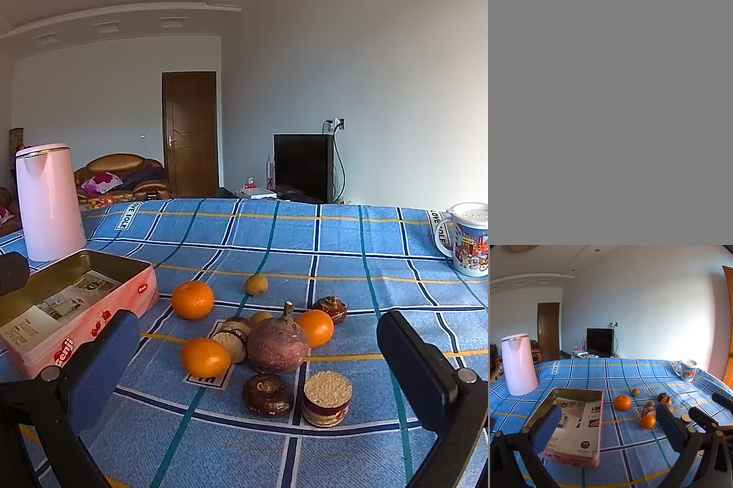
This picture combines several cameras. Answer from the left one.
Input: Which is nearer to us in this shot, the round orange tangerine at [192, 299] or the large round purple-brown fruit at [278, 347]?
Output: large round purple-brown fruit
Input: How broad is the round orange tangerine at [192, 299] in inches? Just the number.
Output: 1.9
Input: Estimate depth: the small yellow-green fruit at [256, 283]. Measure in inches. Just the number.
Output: 13.4
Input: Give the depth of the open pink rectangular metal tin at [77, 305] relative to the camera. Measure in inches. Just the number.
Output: 11.9
